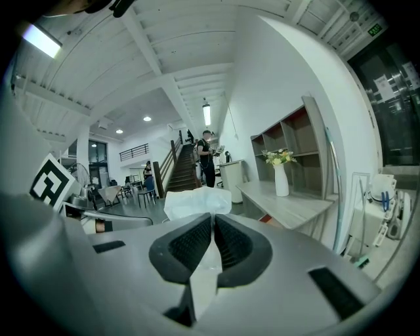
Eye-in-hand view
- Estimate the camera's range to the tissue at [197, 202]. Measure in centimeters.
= 11.4
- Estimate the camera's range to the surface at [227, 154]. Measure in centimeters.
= 341.0
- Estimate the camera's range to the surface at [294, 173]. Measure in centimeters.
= 61.4
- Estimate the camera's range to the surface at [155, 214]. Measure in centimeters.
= 185.8
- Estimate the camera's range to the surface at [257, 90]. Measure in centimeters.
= 93.1
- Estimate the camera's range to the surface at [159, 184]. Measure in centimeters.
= 321.2
